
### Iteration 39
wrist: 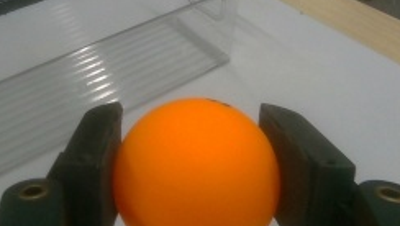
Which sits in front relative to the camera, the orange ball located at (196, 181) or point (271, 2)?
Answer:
The orange ball located at (196, 181)

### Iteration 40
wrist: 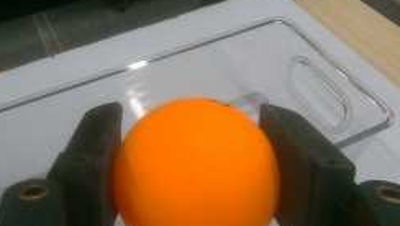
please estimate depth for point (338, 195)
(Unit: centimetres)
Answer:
Around 7.3 cm
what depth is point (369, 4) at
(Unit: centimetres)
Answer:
Around 163.6 cm
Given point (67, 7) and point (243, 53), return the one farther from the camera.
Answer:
Point (67, 7)

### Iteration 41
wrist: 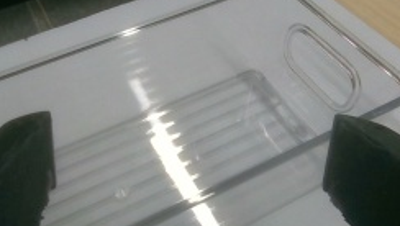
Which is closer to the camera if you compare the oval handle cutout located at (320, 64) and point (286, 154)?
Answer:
Point (286, 154)
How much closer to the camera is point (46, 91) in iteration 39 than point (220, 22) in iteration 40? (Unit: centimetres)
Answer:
14.0 cm
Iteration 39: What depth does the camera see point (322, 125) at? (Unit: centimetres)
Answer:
Around 28.0 cm

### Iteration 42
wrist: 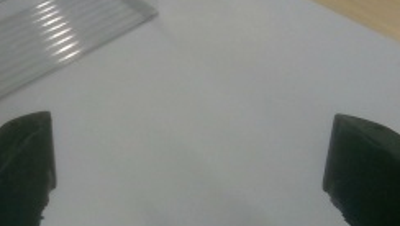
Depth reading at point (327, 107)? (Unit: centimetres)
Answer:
Around 25.5 cm
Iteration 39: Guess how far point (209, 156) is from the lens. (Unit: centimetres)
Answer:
Around 6.6 cm
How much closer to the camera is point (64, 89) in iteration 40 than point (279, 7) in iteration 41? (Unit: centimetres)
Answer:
10.9 cm
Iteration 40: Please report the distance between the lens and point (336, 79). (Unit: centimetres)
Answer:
Around 22.8 cm
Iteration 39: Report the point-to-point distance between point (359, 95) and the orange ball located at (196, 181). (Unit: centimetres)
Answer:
Around 27.2 cm
